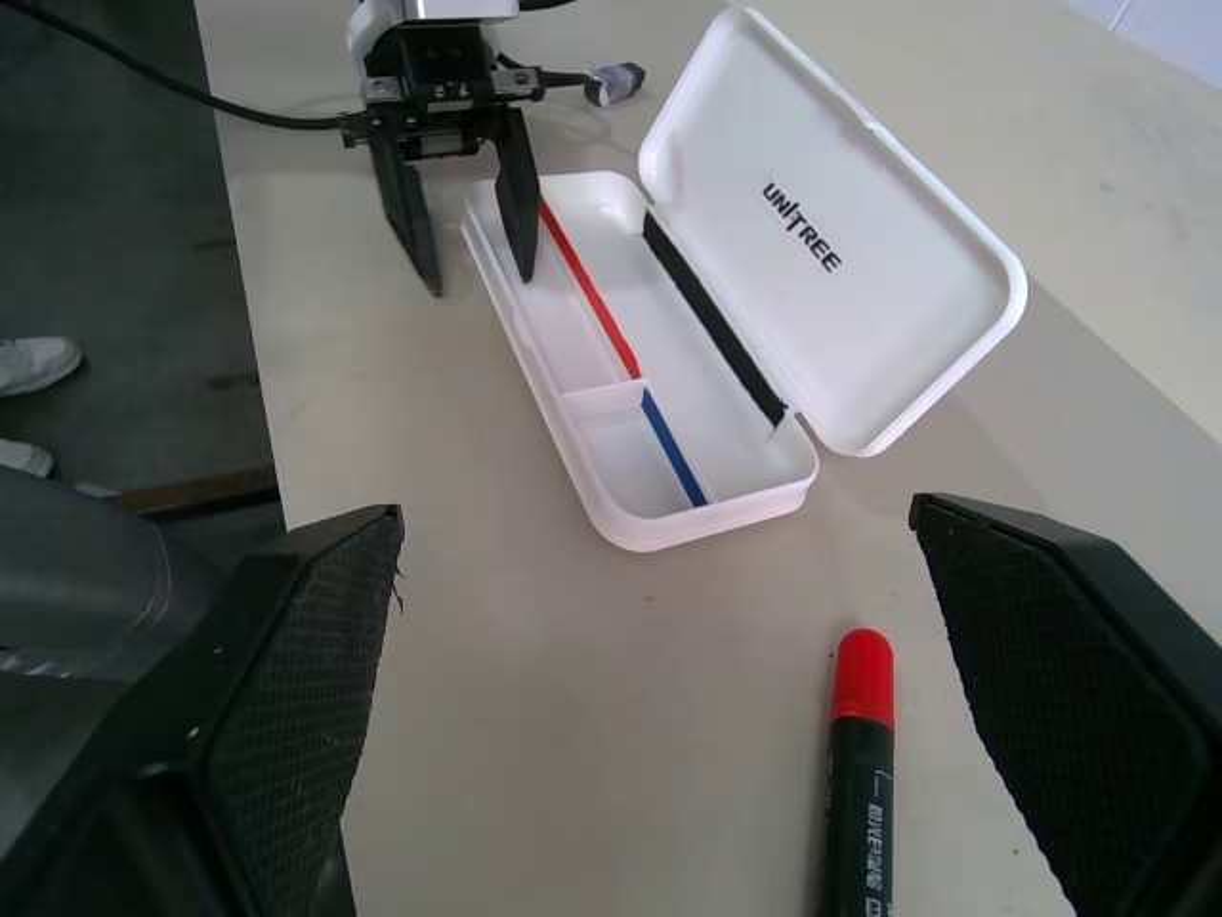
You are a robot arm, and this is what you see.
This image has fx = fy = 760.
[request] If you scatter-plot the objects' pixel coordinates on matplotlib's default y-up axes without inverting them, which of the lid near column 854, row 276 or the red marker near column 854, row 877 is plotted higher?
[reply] the red marker
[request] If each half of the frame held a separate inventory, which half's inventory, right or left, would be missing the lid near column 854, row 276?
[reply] left
